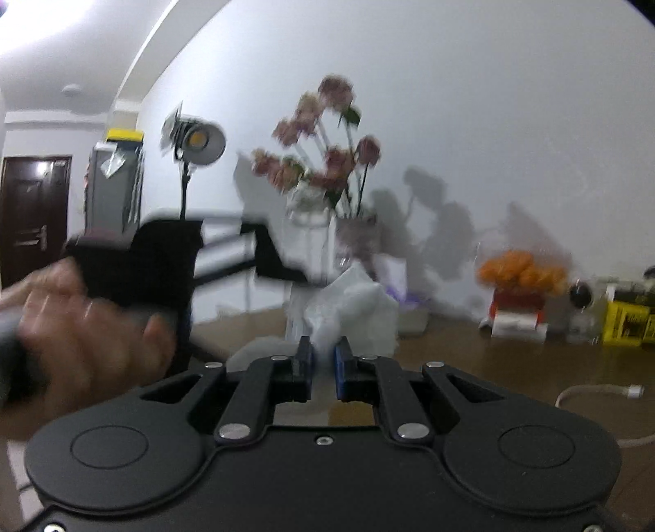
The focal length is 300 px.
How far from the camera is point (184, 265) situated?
17.0 cm

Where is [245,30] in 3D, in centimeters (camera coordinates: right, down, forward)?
(-40.5, -125.8, 121.3)

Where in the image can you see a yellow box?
(626, 323)

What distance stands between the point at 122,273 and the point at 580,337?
0.702 metres

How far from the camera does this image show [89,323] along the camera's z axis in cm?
10.1

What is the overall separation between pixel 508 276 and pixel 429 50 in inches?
24.85

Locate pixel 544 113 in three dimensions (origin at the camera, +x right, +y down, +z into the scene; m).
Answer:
(0.494, -0.342, 0.477)

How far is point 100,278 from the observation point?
0.146 meters

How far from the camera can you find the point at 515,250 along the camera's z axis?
584mm

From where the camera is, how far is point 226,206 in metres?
1.358

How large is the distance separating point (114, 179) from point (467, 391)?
296.1 centimetres

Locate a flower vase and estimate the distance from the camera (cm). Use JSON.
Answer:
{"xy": [324, 180], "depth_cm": 68.3}

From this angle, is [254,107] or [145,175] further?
[145,175]

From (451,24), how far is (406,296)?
74.4cm

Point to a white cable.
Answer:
[634,391]

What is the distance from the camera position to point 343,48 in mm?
834

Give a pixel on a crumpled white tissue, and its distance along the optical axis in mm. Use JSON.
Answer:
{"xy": [356, 311], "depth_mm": 147}

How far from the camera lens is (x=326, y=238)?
666mm

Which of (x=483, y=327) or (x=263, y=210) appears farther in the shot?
(x=263, y=210)

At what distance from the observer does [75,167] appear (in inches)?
107.08

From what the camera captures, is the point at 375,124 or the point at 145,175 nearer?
the point at 375,124
